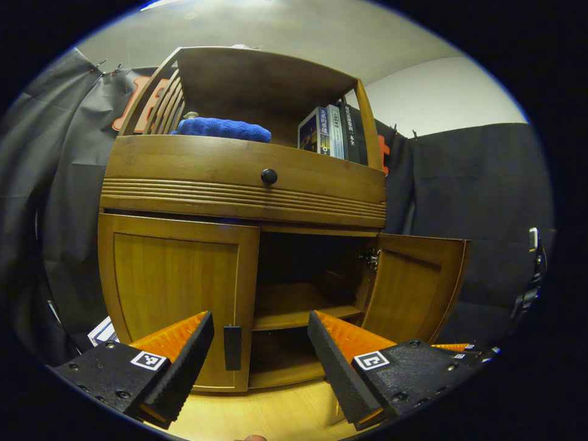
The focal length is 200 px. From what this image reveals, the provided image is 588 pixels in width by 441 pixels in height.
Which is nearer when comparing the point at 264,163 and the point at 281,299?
the point at 264,163

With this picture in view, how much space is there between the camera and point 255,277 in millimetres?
295

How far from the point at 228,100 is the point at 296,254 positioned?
0.706 metres

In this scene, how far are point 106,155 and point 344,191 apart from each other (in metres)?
0.735

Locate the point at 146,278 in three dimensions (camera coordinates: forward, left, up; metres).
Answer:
(0.227, 0.223, -0.105)

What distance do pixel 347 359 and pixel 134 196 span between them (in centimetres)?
32.3

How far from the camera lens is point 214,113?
1.996 ft

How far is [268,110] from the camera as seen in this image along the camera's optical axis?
2.232ft

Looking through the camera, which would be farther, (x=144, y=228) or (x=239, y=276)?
(x=239, y=276)

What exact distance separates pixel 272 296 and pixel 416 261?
14.20 inches

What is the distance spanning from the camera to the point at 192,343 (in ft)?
0.273

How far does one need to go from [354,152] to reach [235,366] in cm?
63.9

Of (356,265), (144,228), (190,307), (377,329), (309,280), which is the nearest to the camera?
(144,228)

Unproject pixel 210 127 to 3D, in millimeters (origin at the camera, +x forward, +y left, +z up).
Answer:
(297, 145, 195)

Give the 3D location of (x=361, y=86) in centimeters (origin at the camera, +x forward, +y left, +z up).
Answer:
(44.4, -23.0, 46.3)

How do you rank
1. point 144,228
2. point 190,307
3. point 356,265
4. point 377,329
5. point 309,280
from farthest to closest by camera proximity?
point 309,280 → point 356,265 → point 377,329 → point 190,307 → point 144,228

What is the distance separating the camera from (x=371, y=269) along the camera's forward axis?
1.252ft

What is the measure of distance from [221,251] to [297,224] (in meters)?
0.129

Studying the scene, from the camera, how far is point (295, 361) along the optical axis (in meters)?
0.459

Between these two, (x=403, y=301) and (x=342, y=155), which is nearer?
(x=403, y=301)

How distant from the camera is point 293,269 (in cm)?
63.4

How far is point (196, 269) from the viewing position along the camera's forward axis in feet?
0.849

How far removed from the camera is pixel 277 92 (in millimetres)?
569
